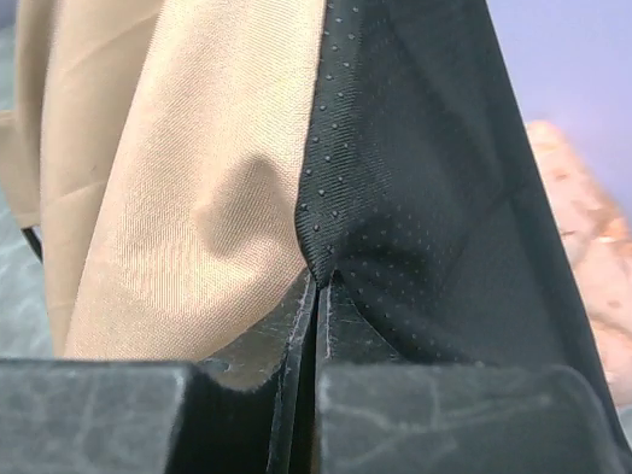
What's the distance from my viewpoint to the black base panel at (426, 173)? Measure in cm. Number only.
15.4
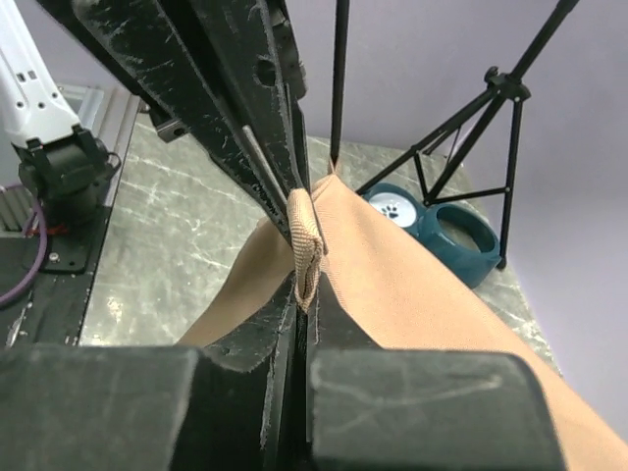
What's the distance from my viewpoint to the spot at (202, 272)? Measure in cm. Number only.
55.0
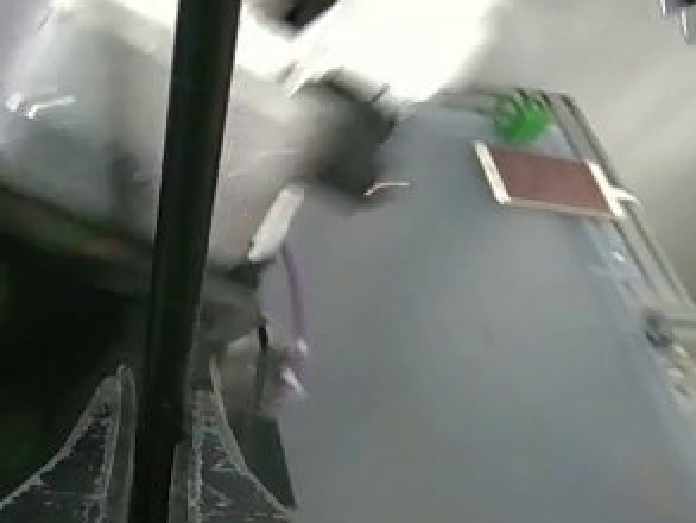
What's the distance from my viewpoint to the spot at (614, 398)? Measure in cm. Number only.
78.8
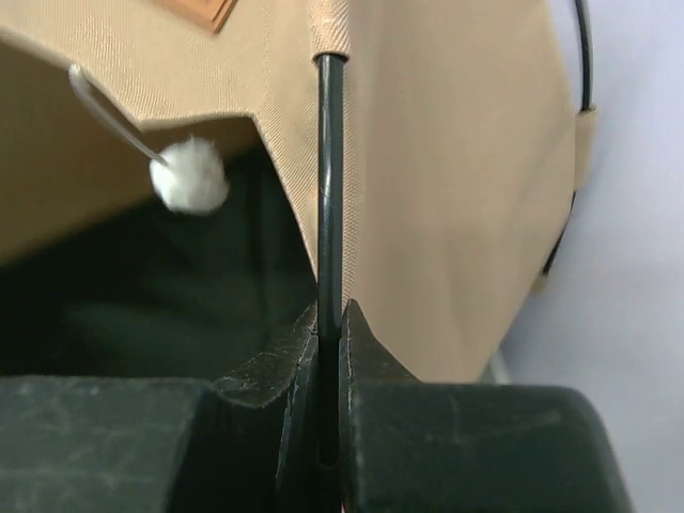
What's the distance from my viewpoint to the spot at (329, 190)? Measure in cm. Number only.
11.2
